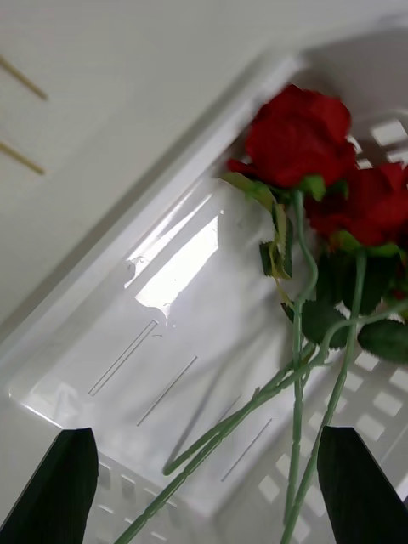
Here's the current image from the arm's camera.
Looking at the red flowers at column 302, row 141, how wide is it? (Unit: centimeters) 6.7
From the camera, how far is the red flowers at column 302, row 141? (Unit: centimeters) 20.8
